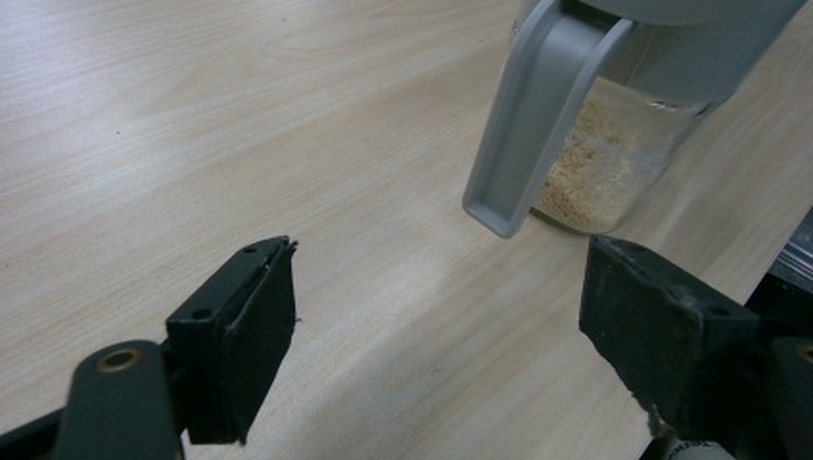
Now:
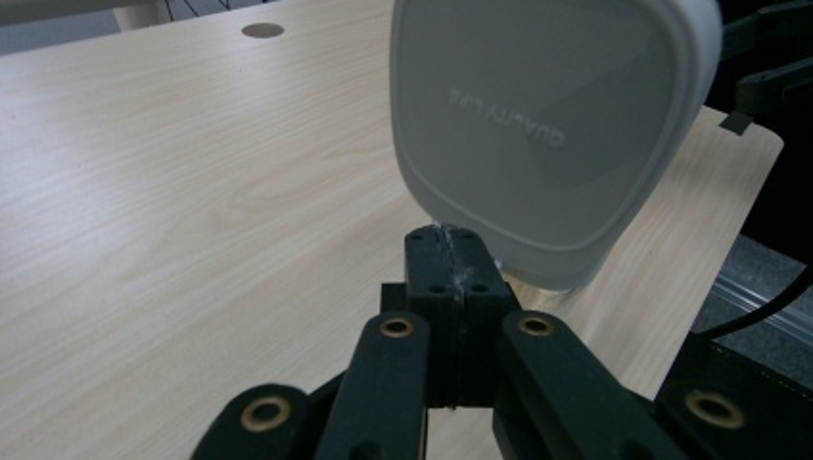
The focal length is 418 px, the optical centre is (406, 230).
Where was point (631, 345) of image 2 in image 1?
[731, 227]
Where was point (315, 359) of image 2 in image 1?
[355, 207]
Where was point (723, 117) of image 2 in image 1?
out of view
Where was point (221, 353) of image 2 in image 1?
[247, 192]
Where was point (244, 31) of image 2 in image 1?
out of view
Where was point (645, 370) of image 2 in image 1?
[749, 254]
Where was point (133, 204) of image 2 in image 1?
[153, 45]
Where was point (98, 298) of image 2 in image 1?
[113, 129]
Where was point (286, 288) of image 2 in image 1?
[323, 136]
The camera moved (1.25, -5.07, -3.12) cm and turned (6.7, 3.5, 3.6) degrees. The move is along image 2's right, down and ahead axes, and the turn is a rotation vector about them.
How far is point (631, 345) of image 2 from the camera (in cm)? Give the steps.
Same point in image 1: (731, 227)
Lens distortion: small
Corrected for the turn = (731, 227) rotated by (-6.7, -3.5, -3.6) degrees = (693, 256)
Shift in y = 256 - 345 = -89 px
Pixels from centre = 256 - 230 = 26 px
Depth = (focal length * move down - pixels from centre * move ahead) / shift = (418 * (-5.07) - 26 * (-3.12)) / (-89) = (-2119.26 - (-81.12)) / (-89) = -2038.14 / (-89) = 22.9 cm
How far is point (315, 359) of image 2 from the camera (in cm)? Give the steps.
Same point in image 1: (355, 207)
Lens distortion: small
Corrected for the turn = (355, 207) rotated by (-6.7, -3.5, -3.6) degrees = (329, 260)
Shift in y = 260 - 359 = -99 px
Pixels from centre = 260 - 230 = 30 px
Depth = (focal length * move down - pixels from centre * move ahead) / shift = (418 * (-5.07) - 30 * (-3.12)) / (-99) = (-2119.26 - (-93.6)) / (-99) = -2025.66 / (-99) = 20.5 cm
